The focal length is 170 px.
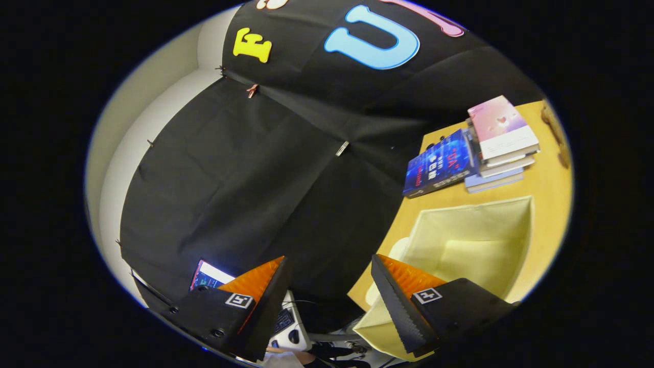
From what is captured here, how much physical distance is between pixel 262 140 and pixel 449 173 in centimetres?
90.8

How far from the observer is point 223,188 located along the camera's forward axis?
734 mm

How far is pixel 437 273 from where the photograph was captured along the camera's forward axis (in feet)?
0.844

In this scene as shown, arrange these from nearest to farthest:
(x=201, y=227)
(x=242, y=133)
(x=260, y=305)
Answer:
(x=260, y=305) < (x=201, y=227) < (x=242, y=133)

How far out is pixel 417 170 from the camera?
1.665 feet

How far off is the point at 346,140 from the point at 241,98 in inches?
32.47

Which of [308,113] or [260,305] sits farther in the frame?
[308,113]

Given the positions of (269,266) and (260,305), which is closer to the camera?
(260,305)

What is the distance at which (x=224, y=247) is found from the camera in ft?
2.206

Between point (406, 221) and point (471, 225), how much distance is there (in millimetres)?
284

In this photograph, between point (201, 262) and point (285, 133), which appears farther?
point (285, 133)

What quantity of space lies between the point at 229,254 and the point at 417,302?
0.887 metres

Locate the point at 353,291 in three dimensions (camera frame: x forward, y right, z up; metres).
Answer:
(0.473, 0.076, -0.393)

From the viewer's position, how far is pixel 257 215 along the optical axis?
0.766m

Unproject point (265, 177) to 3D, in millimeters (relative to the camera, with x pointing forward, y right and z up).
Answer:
(817, -342, 77)

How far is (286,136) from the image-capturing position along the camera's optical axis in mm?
906

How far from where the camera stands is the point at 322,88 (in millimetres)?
730

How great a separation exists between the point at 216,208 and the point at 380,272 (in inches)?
33.85

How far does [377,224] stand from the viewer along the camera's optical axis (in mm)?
909

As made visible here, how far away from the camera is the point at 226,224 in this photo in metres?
0.706

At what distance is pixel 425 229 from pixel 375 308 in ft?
0.566

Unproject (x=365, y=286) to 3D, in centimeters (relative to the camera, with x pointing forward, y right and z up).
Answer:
(44.6, 10.6, -35.0)

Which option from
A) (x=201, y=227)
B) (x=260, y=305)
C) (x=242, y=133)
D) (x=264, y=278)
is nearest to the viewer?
(x=260, y=305)
